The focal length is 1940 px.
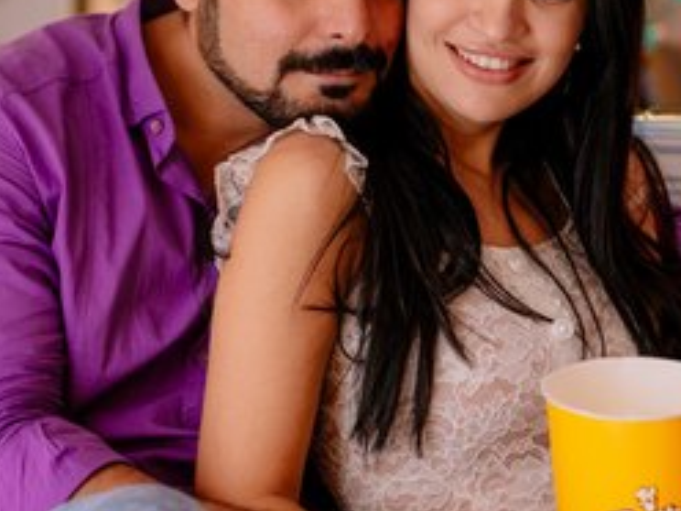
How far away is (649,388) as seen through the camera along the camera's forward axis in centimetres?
126

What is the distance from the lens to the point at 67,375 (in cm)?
166

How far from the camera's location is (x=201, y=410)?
5.41 ft

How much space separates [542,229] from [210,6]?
1.19 feet

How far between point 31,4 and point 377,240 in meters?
3.70

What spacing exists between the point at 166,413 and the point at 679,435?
0.64 meters

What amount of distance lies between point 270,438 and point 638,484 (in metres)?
0.39

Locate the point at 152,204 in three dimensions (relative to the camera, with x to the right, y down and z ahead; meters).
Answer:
(-0.16, -0.04, 1.68)

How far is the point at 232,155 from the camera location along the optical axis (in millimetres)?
1738

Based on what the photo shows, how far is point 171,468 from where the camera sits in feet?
5.55

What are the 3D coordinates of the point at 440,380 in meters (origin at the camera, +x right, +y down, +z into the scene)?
(0.08, 0.10, 1.54)

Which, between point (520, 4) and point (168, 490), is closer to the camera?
point (168, 490)

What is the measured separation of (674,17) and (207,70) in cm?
362

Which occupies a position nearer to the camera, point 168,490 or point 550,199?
point 168,490

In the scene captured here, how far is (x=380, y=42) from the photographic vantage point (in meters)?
1.65

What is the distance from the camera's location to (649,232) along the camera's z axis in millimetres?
1802

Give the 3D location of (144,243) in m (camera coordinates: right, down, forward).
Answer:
(-0.17, -0.01, 1.67)

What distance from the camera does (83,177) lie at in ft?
5.47

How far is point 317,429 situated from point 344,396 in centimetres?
5

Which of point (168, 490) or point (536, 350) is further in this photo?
point (536, 350)

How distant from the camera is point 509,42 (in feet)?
5.13
